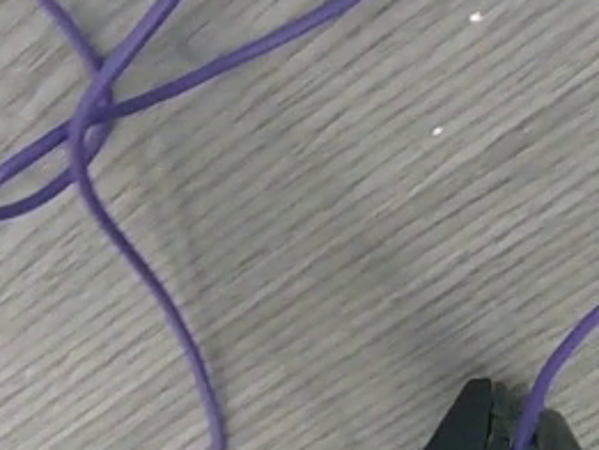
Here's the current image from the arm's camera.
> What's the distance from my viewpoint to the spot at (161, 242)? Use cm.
Roughly 15 centimetres from the viewpoint.
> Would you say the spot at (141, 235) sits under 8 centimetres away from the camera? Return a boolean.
false
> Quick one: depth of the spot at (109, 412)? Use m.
I'd estimate 0.16 metres.
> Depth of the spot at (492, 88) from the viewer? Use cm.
Around 14 centimetres.
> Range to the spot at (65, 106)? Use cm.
Close to 15 centimetres.
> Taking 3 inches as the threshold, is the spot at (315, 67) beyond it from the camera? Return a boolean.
true
